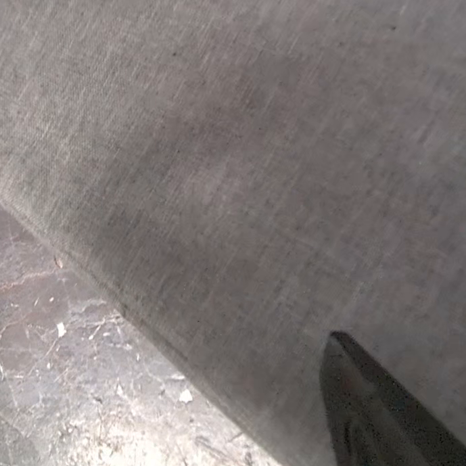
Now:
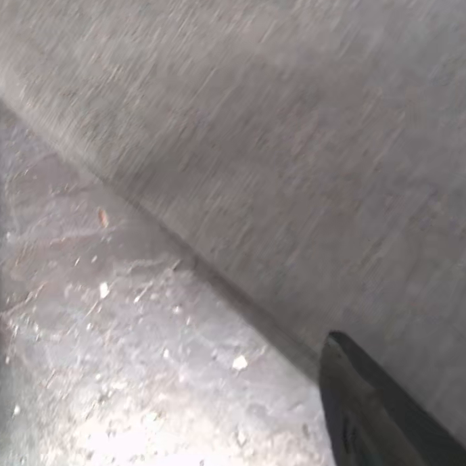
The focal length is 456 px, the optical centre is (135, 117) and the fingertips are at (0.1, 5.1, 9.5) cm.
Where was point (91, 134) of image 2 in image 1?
[26, 190]
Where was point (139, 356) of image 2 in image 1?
[95, 392]
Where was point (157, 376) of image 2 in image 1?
[112, 411]
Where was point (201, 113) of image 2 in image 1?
[124, 167]
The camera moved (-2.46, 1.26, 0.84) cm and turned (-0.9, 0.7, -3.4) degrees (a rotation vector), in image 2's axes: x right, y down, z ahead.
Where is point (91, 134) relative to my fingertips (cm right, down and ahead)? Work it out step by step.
Same point in image 1: (26, 190)
Lens distortion: small
With the camera's turn undone = (26, 190) rotated by (0.9, -0.7, 3.4) degrees = (16, 176)
Parallax in x = 16 - 91 = -75 px
Pixels from centre = 16 - 135 = -119 px
Depth = (focal length * move right - pixels from centre * move ahead) / parallax = (456 * (-2.46) - (-119) * 0.84) / (-75) = (-1121.76 - (-99.96)) / (-75) = -1021.8 / (-75) = 13.6 cm
Right of the camera = (x - centre x) * depth / focal length = (91 - 135) * 13.6 / 456 = -1.3 cm
Down from the camera = (y - centre y) * depth / focal length = (134 - 117) * 13.6 / 456 = 0.5 cm
From the fingertips = (right, down, depth) - fingertips = (-1.3, 0.5, 13.6) - (0.1, 5.1, 9.5) = (-1.4, -4.6, 4.1) cm
Between the fingers? no
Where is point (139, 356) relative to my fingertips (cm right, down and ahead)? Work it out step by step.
Same point in image 1: (95, 392)
Lens distortion: small
With the camera's turn undone = (95, 392) rotated by (0.9, -0.7, 3.4) degrees = (74, 380)
Parallax in x = 74 - 139 = -65 px
Pixels from centre = 74 - 135 = -61 px
Depth = (focal length * move right - pixels from centre * move ahead) / parallax = (456 * (-2.46) - (-61) * 0.84) / (-65) = (-1121.76 - (-51.24)) / (-65) = -1070.52 / (-65) = 16.5 cm
Right of the camera ~ 0.1 cm
Down from the camera ~ 8.1 cm
From the fingertips = (right, down, depth) - fingertips = (0.1, 8.1, 16.5) - (0.1, 5.1, 9.5) = (0.0, 3.0, 7.0) cm
Between the fingers? no
